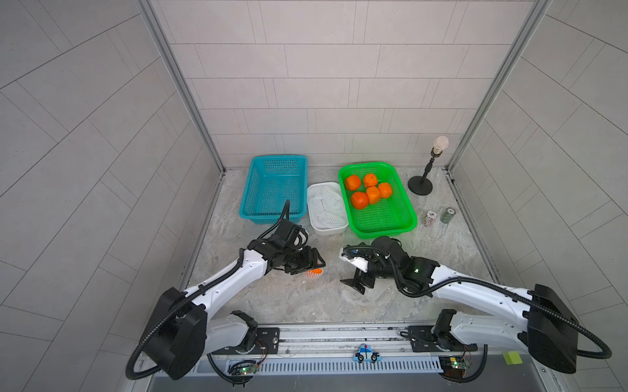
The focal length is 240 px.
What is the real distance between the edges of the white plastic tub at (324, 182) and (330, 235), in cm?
22.3
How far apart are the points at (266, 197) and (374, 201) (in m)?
0.484
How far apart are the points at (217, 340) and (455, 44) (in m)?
1.112
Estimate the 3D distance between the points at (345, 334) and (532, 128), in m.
0.897
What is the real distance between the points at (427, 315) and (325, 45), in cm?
96.9
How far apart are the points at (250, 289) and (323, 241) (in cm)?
31.4
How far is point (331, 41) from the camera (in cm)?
81.9
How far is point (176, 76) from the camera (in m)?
0.871
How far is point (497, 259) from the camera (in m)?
0.937
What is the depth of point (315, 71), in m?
0.898
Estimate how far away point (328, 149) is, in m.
1.184
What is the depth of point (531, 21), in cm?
75.5
